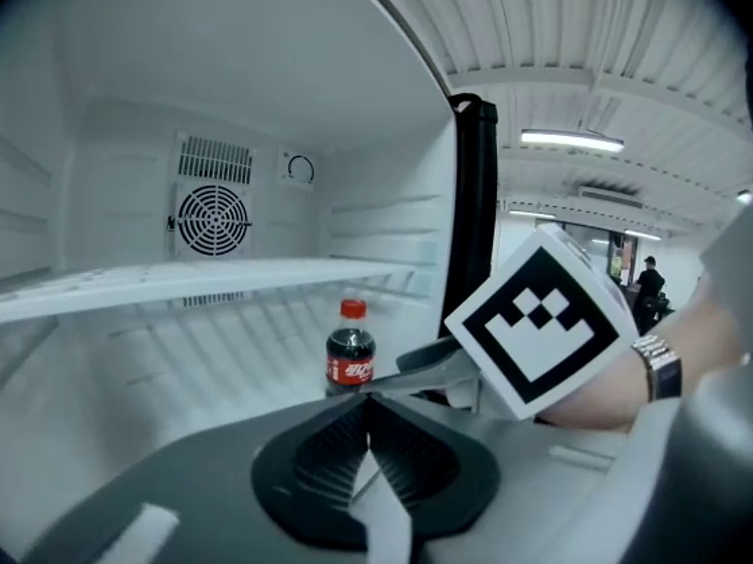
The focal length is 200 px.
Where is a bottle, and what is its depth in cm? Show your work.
Position in the image: (350, 357)
Edges: (326, 342), (375, 342)
Apparent span = 375 - 326 = 49 px
Actual span ≈ 5.7 cm
Depth = focal length * actual span / apparent span = 200 * 5.7 / 49 = 23.3 cm
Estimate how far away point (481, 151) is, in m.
0.189
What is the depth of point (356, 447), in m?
0.093
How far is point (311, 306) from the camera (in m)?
0.339
